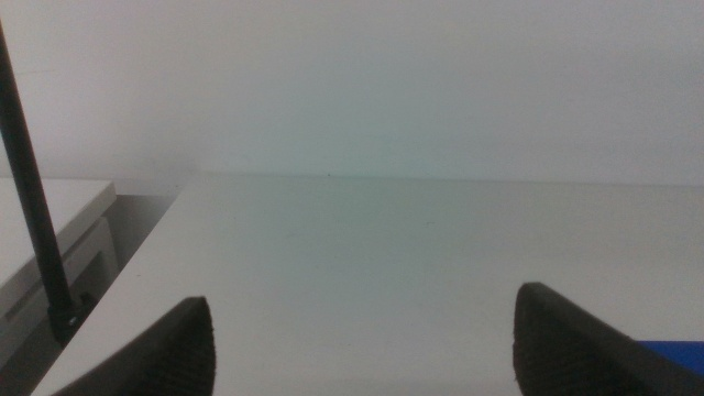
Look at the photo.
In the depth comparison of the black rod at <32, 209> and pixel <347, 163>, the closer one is the black rod at <32, 209>.
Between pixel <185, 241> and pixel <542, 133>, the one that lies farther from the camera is pixel <542, 133>.
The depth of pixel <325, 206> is 60 centimetres.
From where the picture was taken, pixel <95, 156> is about 66 centimetres away.
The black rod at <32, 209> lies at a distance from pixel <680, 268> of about 61 centimetres.
